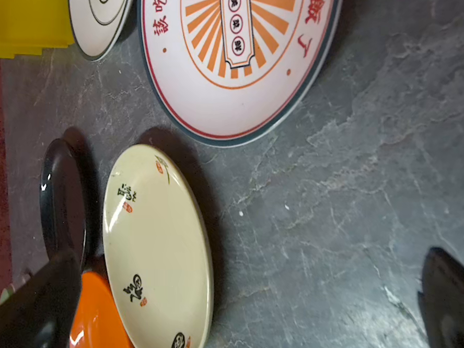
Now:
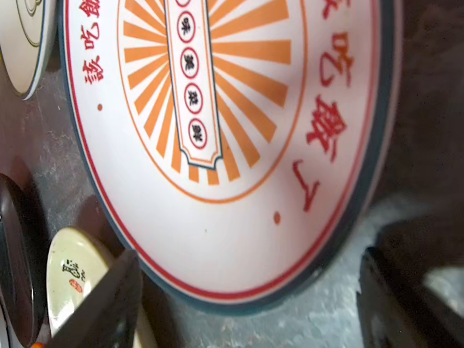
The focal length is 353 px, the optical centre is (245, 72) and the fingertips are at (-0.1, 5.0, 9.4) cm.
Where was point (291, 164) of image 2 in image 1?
[297, 39]
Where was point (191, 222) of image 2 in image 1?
[233, 103]
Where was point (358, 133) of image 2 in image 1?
[330, 0]
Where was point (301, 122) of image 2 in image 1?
[302, 14]
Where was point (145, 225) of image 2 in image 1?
[199, 117]
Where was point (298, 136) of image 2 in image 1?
[301, 22]
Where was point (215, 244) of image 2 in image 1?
[249, 108]
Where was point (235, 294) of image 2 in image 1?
[263, 123]
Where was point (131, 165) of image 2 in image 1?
[189, 84]
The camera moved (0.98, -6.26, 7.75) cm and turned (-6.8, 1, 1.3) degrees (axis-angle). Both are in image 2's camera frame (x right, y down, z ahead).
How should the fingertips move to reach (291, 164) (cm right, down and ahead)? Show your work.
Match in image 1: (297, 39)
Lens distortion: small
With the camera's turn undone = (297, 39) rotated by (6.8, -1, -1.3) degrees = (290, -5)
Parallax in y = -5 - 164 = -169 px
Pixels from centre = -5 - 72 = -77 px
Depth = (focal length · move down - pixels from centre · move ahead) / parallax = (353 · (-6.26) - (-77) · 7.75) / (-169) = (-2209.78 - (-596.75)) / (-169) = -1613.03 / (-169) = 9.5 cm
Right of the camera ≈ 1.2 cm
Down from the camera ≈ 2.3 cm
From the fingertips = (right, down, depth) - fingertips = (1.2, 2.3, 9.5) - (-0.1, 5.0, 9.4) = (1.3, -2.7, 0.1) cm
Would closing now pinch that exact spot? no
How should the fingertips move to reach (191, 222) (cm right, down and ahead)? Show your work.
Match in image 1: (233, 103)
Lens distortion: small
With the camera's turn undone = (233, 103) rotated by (6.8, -1, -1.3) degrees = (227, 61)
Parallax in y = 61 - 222 = -161 px
Pixels from centre = 61 - 72 = -11 px
Depth = (focal length · move down - pixels from centre · move ahead) / parallax = (353 · (-6.26) - (-11) · 7.75) / (-161) = (-2209.78 - (-85.25)) / (-161) = -2124.53 / (-161) = 13.2 cm
Right of the camera ≈ -2.0 cm
Down from the camera ≈ 5.3 cm
From the fingertips = (right, down, depth) - fingertips = (-2.0, 5.3, 13.2) - (-0.1, 5.0, 9.4) = (-1.9, 0.3, 3.8) cm
Would closing now pinch that exact spot? no
